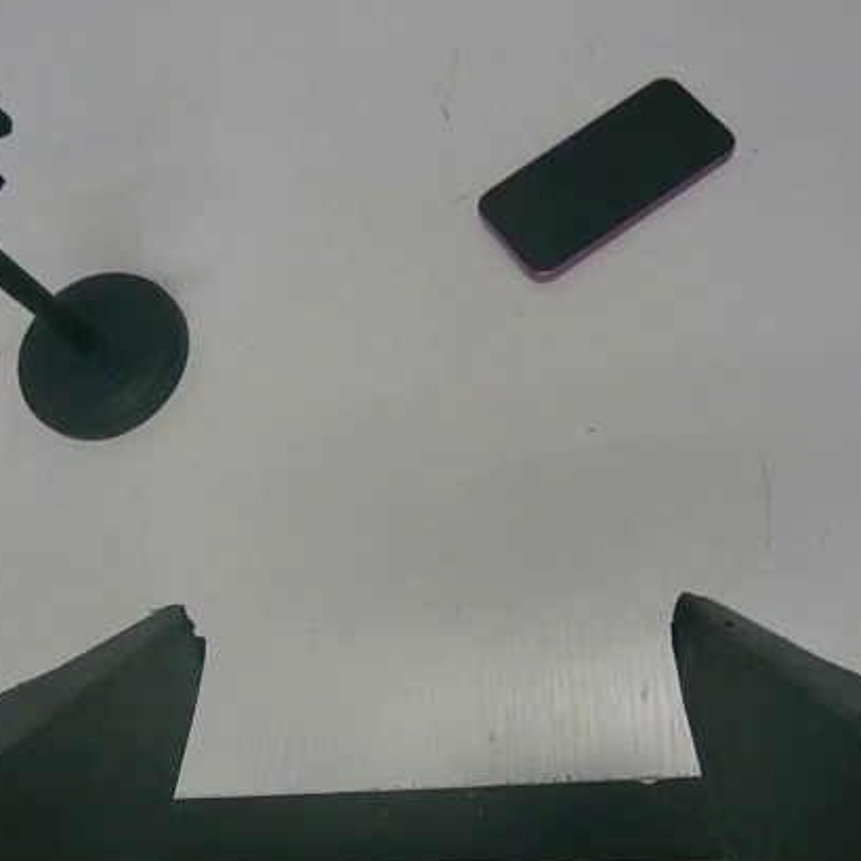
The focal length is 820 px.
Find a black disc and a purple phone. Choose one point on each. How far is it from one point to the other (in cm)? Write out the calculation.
Black disc: at (91, 395), depth: about 49.7 cm
Purple phone: at (656, 143), depth: about 48.0 cm
Gap across the image: about 37.0 cm
Depth gap = 49.7 - 48.0 = 1.7 cm
Total distance = sqrt(gap across the image^2 + depth gap^2) = sqrt(37.0^2 + 1.7^2) = 37.0 cm
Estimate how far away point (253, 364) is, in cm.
49.6
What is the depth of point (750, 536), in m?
0.41
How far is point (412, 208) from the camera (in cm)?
50.4
